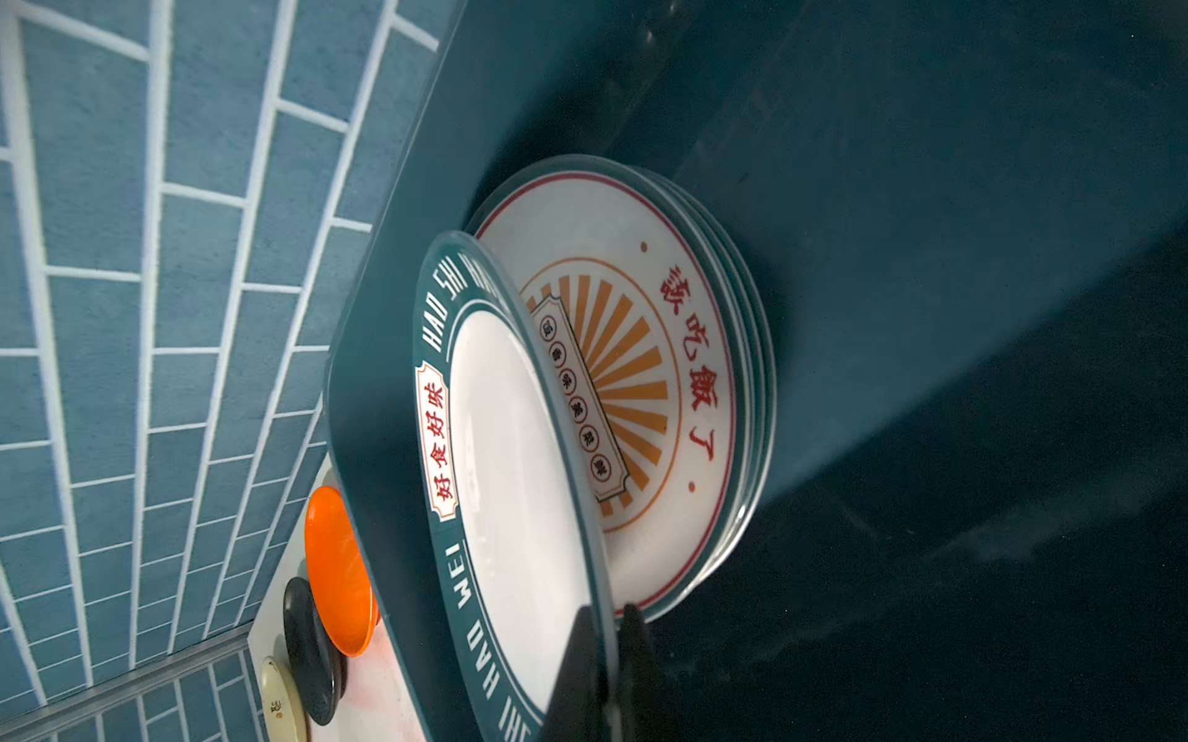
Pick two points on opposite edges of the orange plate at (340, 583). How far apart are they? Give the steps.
True size ≈ 14.9 cm
Edge pixels: (312, 496), (361, 652)
Size in pixels = √((361 − 312)² + (652 − 496)²) = 164 px
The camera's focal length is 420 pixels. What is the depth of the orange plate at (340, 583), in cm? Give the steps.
Distance from the camera = focal length × true size ÷ size in pixels = 420 × 14.9 ÷ 164 = 38.2 cm
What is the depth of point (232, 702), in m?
0.713
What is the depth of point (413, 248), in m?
0.206
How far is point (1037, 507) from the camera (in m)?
0.115
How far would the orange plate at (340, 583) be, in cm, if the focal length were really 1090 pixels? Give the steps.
Distance from the camera = focal length × true size ÷ size in pixels = 1090 × 14.9 ÷ 164 = 99.0 cm
